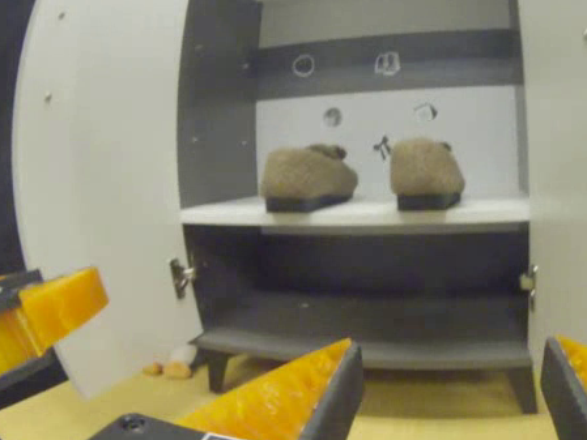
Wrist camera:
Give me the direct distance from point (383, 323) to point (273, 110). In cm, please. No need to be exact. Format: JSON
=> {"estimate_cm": 48}
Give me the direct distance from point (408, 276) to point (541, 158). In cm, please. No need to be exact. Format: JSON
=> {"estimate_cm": 44}
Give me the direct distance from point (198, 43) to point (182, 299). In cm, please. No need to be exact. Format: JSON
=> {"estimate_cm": 43}
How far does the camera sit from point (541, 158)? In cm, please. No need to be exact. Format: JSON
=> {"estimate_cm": 33}
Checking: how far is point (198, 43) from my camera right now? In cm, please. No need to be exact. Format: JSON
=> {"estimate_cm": 60}
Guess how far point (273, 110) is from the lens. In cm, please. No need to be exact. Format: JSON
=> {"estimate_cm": 79}
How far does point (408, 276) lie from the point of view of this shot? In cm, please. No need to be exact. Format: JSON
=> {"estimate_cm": 73}
